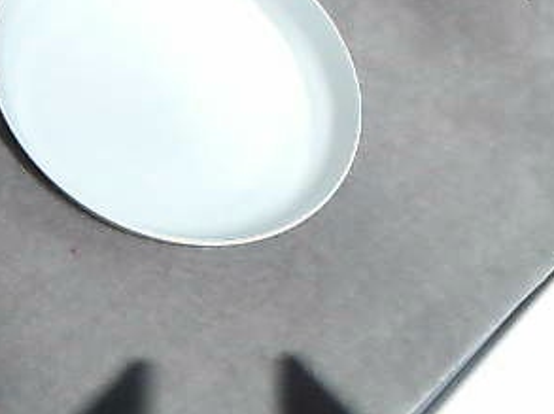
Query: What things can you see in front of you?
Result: A pale round dish, a grey surface with a visible edge, a bright white area in the corner, and two dark gripper tips.
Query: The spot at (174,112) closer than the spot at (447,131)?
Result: Yes
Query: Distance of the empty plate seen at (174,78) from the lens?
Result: 42.1 cm
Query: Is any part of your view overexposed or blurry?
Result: Yes, bright areas overexposed, gripper tips blurry.
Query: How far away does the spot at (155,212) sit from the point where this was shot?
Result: 38.5 cm
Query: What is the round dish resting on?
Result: The round dish is resting on a grey surface.
